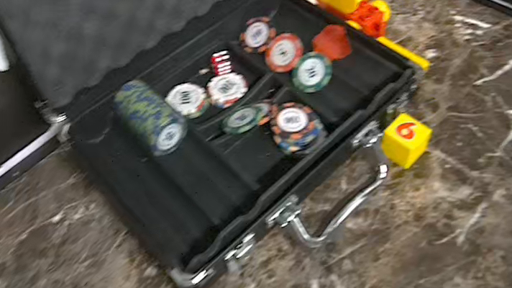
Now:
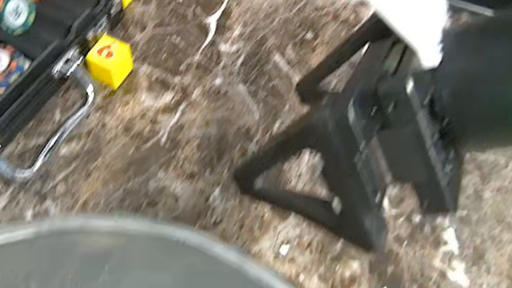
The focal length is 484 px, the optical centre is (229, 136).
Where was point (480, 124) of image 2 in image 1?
moved
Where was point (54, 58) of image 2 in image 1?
[355, 128]
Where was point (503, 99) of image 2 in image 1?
out of view
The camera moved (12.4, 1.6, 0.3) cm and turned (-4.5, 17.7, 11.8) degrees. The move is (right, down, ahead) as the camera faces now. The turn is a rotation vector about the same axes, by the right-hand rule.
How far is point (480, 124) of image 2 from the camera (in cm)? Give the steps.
In image 1: it moved, so can't triangulate
Depth by eye ≈ 19.2 cm
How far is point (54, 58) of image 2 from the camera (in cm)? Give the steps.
In image 1: (355, 128)
Lens distortion: small, but non-square pixels can throw off triangulation
Depth by eye ≈ 43.0 cm
